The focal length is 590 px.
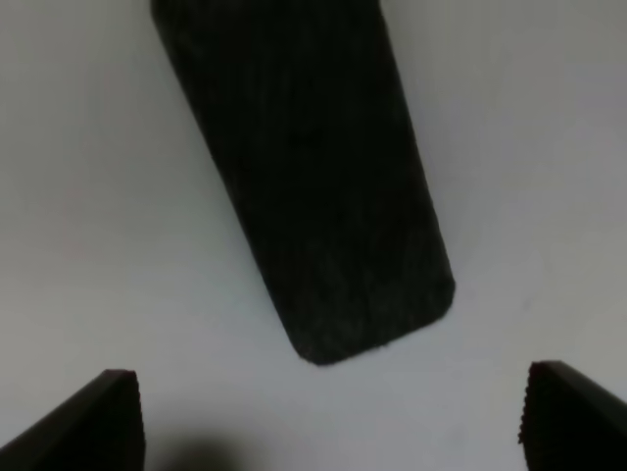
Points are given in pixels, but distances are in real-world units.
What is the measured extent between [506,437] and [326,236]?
136mm

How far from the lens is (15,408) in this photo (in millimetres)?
183

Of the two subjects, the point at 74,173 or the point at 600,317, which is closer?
the point at 74,173

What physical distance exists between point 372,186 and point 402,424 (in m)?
0.109

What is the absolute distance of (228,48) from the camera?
13.7 centimetres

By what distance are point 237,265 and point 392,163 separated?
59mm

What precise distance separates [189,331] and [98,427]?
0.090m

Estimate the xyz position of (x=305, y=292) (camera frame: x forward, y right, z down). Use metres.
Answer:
(0.165, -0.004, 0.015)

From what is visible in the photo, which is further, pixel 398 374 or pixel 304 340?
pixel 398 374

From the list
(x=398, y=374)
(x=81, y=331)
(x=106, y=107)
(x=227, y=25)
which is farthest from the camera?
(x=398, y=374)

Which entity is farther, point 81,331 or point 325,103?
point 81,331

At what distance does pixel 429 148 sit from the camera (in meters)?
0.185

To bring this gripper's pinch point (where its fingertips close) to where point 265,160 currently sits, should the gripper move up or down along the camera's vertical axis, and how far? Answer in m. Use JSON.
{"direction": "up", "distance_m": 0.050}

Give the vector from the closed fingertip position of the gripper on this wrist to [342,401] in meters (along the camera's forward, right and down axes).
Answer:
(0.090, 0.005, 0.028)

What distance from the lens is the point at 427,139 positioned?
0.601 ft

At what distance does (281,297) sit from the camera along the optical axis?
16.5 cm

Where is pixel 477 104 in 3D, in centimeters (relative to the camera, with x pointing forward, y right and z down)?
(18.3, 4.9, -4.1)

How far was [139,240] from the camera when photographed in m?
0.173

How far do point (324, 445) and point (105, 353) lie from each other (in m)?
0.087

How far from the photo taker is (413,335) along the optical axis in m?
0.210

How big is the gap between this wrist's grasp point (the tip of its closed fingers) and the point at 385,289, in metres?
0.051

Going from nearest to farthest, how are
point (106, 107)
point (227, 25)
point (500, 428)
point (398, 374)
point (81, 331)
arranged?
point (227, 25) < point (106, 107) < point (81, 331) < point (398, 374) < point (500, 428)

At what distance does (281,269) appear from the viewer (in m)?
0.161

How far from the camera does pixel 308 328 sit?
0.170 metres

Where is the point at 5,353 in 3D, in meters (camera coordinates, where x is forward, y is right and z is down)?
(0.176, -0.092, 0.034)

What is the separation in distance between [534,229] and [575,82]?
49 millimetres

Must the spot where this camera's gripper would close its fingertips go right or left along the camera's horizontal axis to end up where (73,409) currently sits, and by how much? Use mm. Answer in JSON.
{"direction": "left", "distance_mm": 44}
